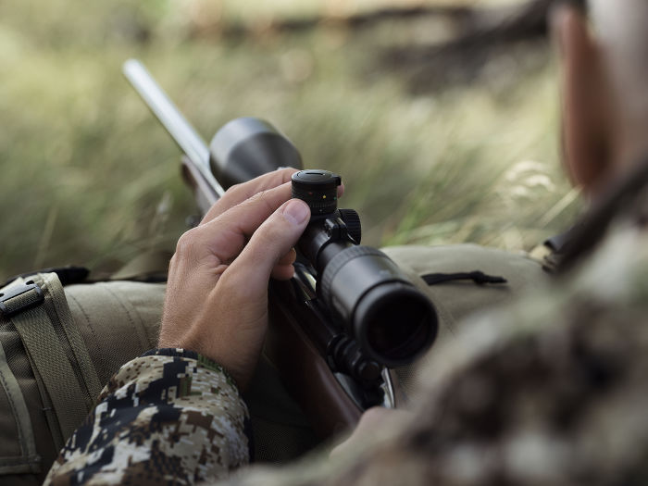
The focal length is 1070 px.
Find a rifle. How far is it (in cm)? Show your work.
Location: (329, 276)
Edge pixels: (131, 59), (395, 404)
Apparent size = √((395 - 131)² + (404 - 59)²) = 434 px
True size ≈ 48.0 cm
Depth = focal length × true size / apparent size = 1070 × 48.0 / 434 = 118.3 cm
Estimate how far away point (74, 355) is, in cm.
122.7
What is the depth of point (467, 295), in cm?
137.7
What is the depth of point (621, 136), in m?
0.817
